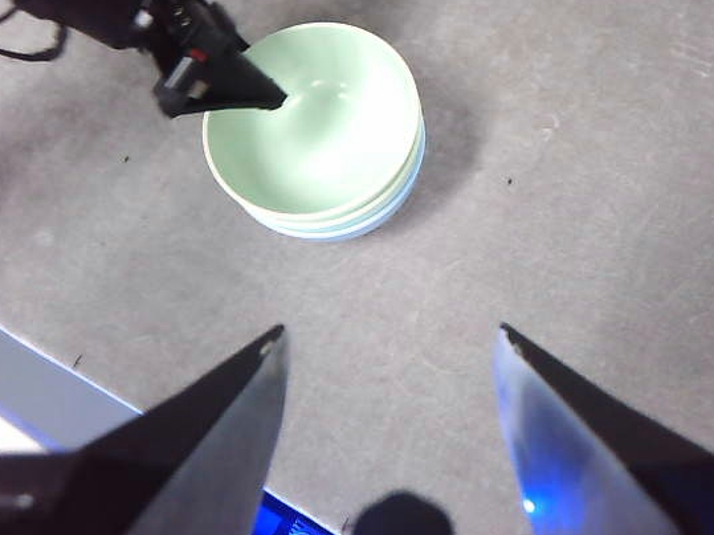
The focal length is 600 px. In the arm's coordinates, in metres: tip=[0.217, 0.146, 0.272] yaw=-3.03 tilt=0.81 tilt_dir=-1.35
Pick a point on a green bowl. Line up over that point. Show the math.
Green bowl: pixel (313, 159)
Spot straight below the gripper: (434, 445)
Offset right in the picture ≈ -0.084 m
Offset up in the picture ≈ 0.192 m
Picture right, in the arm's axes = (cos(yaw), sin(yaw)) = (cos(-3.03), sin(-3.03)) = (-0.994, -0.111)
Picture up, in the arm's axes = (-sin(yaw), cos(yaw)) = (0.111, -0.994)
Move = offset right × picture right + offset up × picture up = -0.084 × (-0.994, -0.111) + 0.192 × (0.111, -0.994) = (0.105, -0.182) m
Goal = tip + move = (0.217, 0.146) + (0.105, -0.182) = (0.322, -0.036) m
Length of the move = √(0.105² + (-0.182)²) = 0.210 m
Lined up before moving (within 0.02 m)? 0.210 ≥ 0.02, so no
